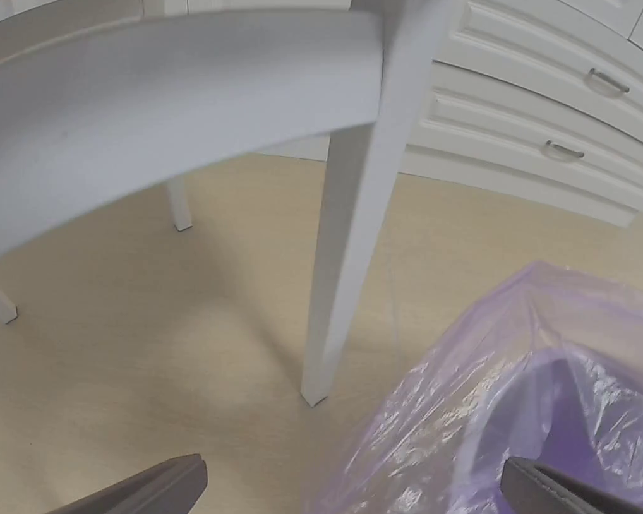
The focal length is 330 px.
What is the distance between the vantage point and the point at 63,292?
1.464 ft

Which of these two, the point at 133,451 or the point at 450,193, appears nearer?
the point at 133,451

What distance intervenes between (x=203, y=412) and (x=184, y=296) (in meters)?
0.18

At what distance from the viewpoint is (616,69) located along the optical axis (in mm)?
458

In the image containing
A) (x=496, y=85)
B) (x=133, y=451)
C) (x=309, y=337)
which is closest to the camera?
(x=309, y=337)

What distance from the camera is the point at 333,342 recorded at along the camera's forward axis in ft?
0.84

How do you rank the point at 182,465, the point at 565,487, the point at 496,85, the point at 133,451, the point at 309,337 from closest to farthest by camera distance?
the point at 565,487 → the point at 182,465 → the point at 309,337 → the point at 133,451 → the point at 496,85

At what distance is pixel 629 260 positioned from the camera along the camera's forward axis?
2.181 feet

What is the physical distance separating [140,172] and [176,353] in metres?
0.39

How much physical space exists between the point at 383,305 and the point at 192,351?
0.931 ft

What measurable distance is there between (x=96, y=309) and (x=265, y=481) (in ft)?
1.14

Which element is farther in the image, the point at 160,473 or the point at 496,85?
the point at 496,85

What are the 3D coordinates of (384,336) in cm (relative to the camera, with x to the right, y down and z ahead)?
(9.0, 11.3, 45.2)

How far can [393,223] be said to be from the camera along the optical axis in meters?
0.62

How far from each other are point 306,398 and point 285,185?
0.43 metres

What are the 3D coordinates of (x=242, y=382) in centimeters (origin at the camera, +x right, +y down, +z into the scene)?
(-10.2, 15.5, 38.8)

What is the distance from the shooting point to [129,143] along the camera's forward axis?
7.1 centimetres

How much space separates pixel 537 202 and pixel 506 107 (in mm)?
300

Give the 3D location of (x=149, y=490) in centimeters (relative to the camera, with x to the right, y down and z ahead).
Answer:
(-4.4, 5.5, 6.3)

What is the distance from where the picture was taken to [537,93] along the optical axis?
21.35 inches

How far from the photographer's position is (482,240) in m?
0.62

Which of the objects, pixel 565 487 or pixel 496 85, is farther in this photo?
pixel 496 85

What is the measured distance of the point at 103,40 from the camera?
2.16 inches
